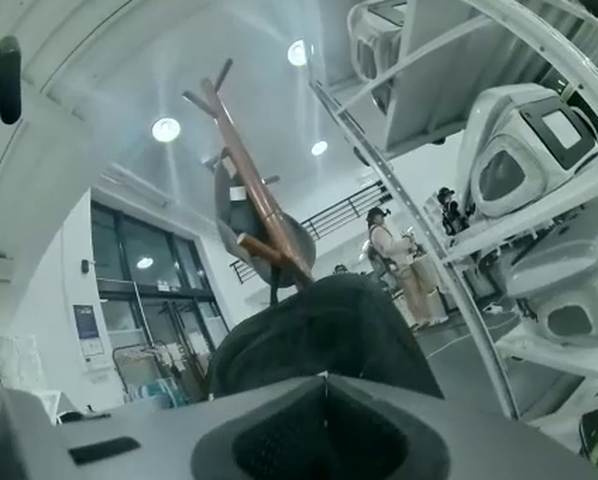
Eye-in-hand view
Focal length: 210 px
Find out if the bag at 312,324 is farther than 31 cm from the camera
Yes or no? no
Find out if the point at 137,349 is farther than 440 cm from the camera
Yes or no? no
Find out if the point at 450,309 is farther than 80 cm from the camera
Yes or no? yes
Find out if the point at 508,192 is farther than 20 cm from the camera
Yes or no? yes
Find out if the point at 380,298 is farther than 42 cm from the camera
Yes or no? no
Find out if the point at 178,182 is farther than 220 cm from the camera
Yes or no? yes
